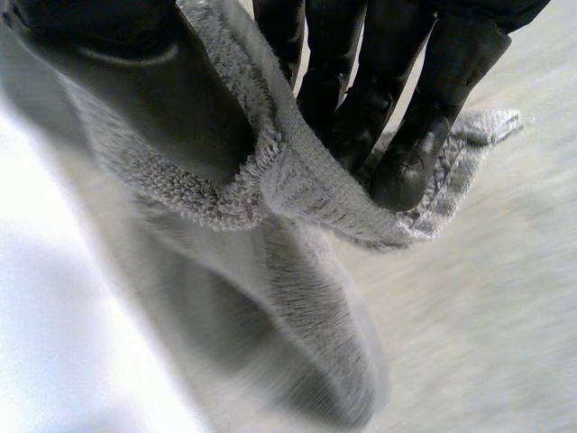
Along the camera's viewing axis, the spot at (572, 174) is 461 millimeters out.
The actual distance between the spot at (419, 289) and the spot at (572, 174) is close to 249 millimeters.
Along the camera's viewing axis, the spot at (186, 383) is 549 millimeters out.
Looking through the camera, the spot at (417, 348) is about 475 millimeters away.
